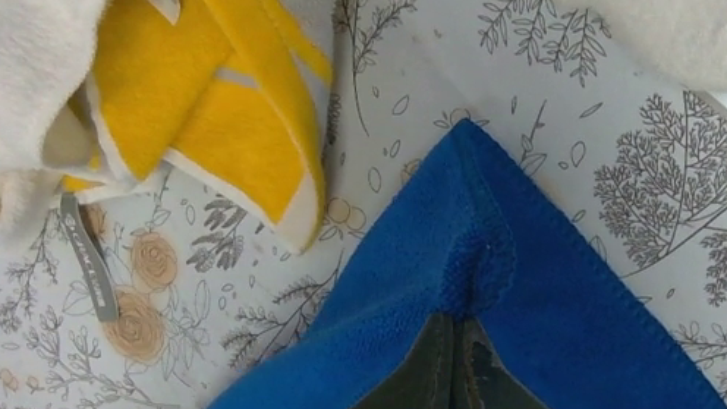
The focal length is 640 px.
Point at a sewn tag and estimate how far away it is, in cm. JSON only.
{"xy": [88, 254], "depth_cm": 30.4}
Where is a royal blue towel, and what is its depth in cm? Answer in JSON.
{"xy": [472, 251], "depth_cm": 15.0}
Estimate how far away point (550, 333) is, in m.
0.23
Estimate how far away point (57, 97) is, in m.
0.21
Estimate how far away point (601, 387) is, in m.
0.22
